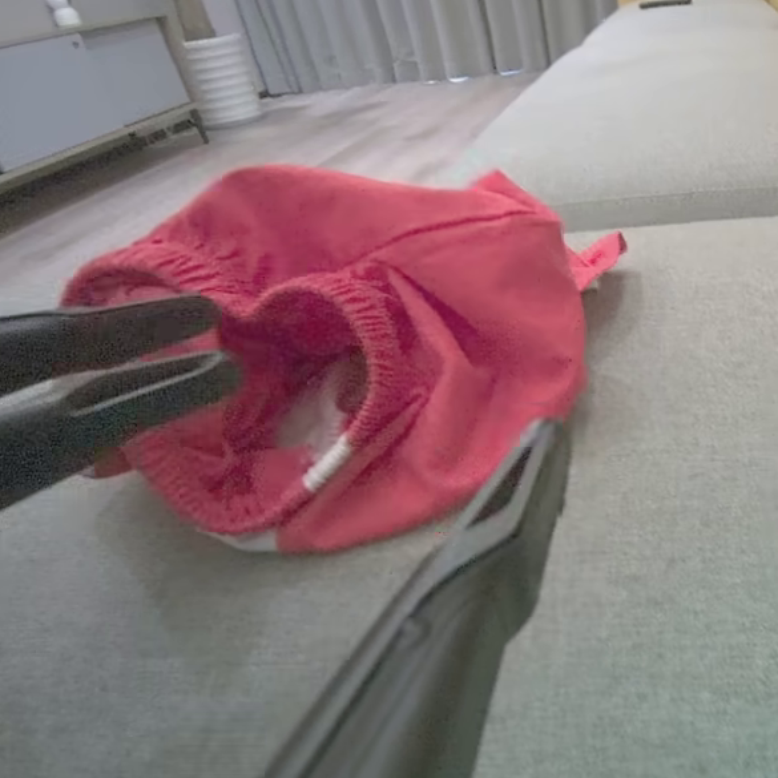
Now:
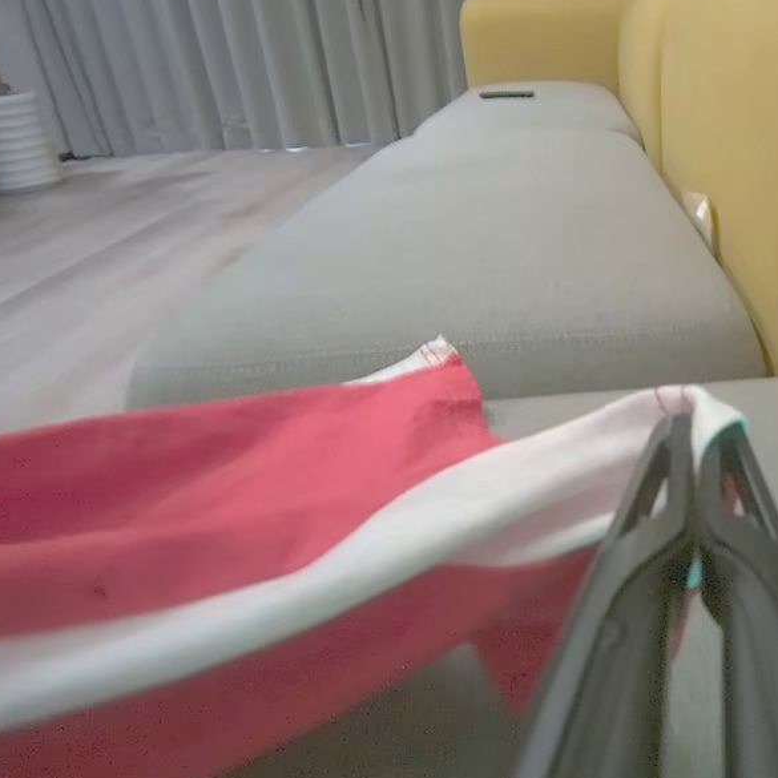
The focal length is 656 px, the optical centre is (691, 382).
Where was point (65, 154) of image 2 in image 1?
[263, 92]
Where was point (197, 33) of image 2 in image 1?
out of view
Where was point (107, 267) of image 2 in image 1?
hidden
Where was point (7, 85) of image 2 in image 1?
[214, 29]
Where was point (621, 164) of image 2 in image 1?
out of view
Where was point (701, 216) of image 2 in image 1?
out of view
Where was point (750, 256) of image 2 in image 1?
out of view
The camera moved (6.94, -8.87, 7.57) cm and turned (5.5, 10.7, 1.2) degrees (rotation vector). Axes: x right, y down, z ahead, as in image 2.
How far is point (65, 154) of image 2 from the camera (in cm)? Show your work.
Match in image 1: (263, 92)
Lens distortion: too large to triangulate
Depth by eye ~ 318.6 cm
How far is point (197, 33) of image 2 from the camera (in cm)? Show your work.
Match in image 1: out of view, so can't triangulate
Depth by eye ~ 307.2 cm
